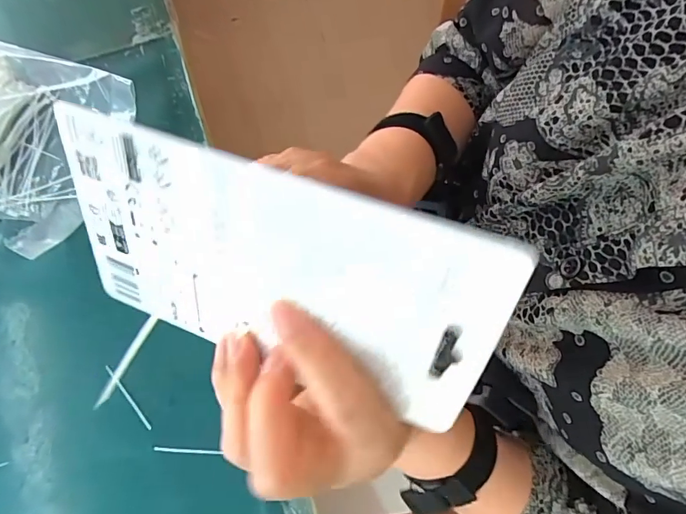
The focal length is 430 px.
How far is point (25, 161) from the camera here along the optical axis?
0.42m

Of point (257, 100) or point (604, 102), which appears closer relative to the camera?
point (604, 102)

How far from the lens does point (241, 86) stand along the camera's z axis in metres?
2.20

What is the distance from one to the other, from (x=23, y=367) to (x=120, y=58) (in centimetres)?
32.2

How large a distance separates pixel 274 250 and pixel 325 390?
54 millimetres

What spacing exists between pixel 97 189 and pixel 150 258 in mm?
36

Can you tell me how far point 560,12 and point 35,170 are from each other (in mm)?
464

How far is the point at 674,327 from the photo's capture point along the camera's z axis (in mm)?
182

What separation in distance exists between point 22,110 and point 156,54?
0.14 meters

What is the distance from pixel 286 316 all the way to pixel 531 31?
0.742ft

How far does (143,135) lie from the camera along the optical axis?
15.3 centimetres

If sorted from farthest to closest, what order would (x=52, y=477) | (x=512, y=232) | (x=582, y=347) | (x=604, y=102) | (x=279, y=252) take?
(x=52, y=477)
(x=512, y=232)
(x=582, y=347)
(x=604, y=102)
(x=279, y=252)

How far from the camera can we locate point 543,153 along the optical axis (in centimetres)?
23.2

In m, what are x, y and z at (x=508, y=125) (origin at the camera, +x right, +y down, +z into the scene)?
(0.100, -0.079, 0.259)

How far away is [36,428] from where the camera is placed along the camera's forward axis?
0.35 m

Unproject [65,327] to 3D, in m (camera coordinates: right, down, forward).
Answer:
(-0.243, 0.062, 0.375)

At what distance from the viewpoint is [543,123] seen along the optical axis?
0.23 meters

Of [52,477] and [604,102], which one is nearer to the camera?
[604,102]

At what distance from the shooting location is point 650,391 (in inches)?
7.35

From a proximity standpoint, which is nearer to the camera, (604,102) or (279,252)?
(279,252)

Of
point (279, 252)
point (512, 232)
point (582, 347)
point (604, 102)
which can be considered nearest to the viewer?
point (279, 252)

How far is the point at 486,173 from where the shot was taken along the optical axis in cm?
28.2

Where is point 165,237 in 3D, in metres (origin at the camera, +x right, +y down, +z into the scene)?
(-0.074, -0.008, 0.179)
